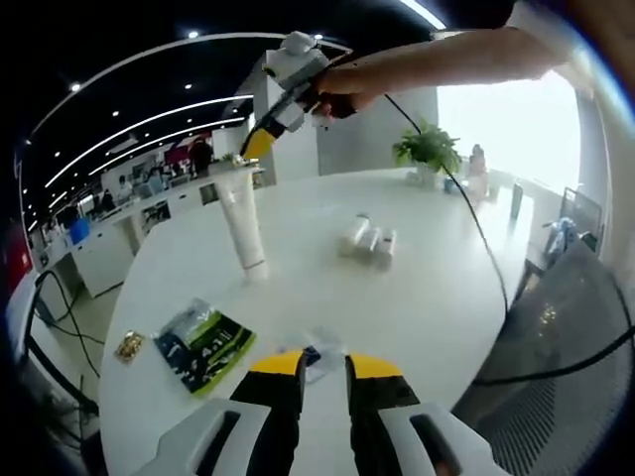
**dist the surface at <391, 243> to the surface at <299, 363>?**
Approximately 32.6 cm

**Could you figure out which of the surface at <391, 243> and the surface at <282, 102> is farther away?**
The surface at <391, 243>

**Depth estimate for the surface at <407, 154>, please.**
Approximately 96.1 cm

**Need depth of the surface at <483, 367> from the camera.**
Approximately 17.1 cm

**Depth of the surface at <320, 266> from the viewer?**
Approximately 38.2 cm

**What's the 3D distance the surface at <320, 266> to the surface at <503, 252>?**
Approximately 44.1 cm

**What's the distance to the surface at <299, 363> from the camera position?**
Approximately 9.4 cm

